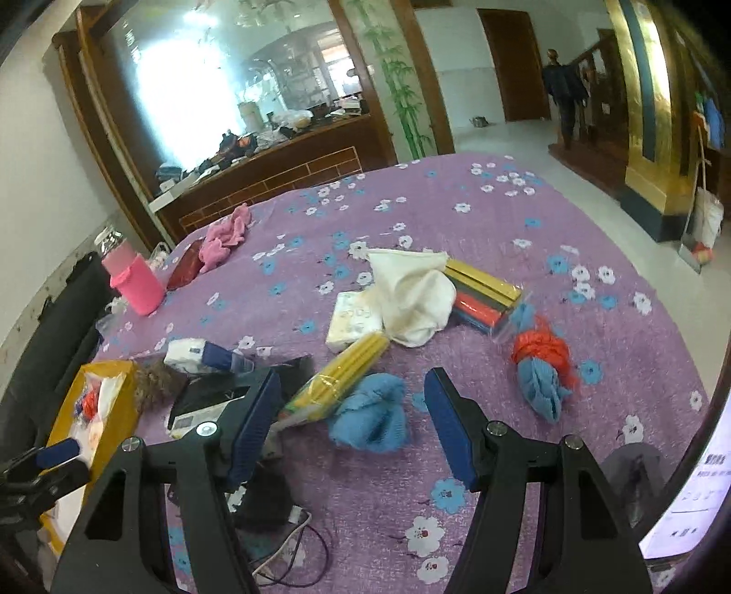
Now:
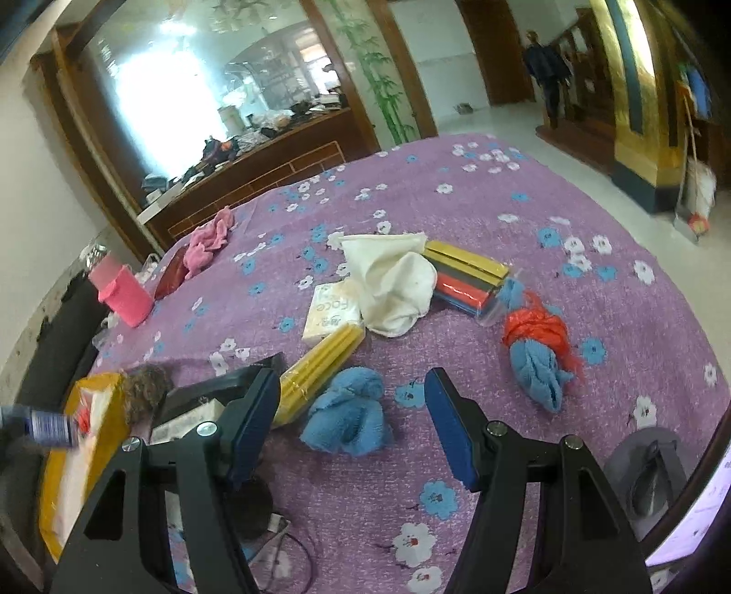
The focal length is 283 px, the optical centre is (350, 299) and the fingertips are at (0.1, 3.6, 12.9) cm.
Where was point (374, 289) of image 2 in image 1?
[400, 301]
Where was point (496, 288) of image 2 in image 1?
[508, 309]
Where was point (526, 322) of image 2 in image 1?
[534, 342]
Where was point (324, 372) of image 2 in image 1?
[352, 376]
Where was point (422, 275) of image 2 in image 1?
[443, 292]
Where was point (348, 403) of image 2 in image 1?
[377, 406]
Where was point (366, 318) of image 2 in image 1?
[388, 328]
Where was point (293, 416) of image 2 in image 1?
[322, 414]
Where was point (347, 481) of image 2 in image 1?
[365, 477]
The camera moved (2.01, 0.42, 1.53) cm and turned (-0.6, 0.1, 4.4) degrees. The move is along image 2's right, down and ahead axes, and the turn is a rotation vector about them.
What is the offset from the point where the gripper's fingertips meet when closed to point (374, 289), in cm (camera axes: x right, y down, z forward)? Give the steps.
Match in image 1: (400, 301)
Lens distortion: small
With the camera's turn undone = (400, 301) rotated by (0.6, -0.1, -4.4) degrees = (399, 294)
Disparity in x = 399 - 374 = 25 px
Pixels from centre = 399 - 350 = 49 px
Depth = (focal length * move right - pixels from centre * move ahead) / disparity = (283 * 2.01 - 49 * 1.53) / 25 = (568.83 - 74.97) / 25 = 493.86 / 25 = 19.8 cm
Right of the camera = (x - centre x) * depth / focal length = (374 - 350) * 19.8 / 283 = 1.7 cm
Down from the camera = (y - centre y) * depth / focal length = (289 - 299) * 19.8 / 283 = -0.7 cm
From the fingertips = (right, down, depth) - fingertips = (1.7, -0.7, 19.8) - (0.1, 3.6, 12.9) = (1.6, -4.3, 6.9) cm
Between the fingers? no
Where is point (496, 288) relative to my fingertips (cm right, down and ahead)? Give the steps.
Match in image 1: (508, 309)
Lens distortion: too large to triangulate
Estimated depth ~ 18.5 cm
Right of the camera ~ 10.5 cm
Down from the camera ~ -0.8 cm
From the fingertips = (right, down, depth) - fingertips = (10.5, -0.8, 18.5) - (0.1, 3.6, 12.9) = (10.4, -4.4, 5.6) cm
Between the fingers? no
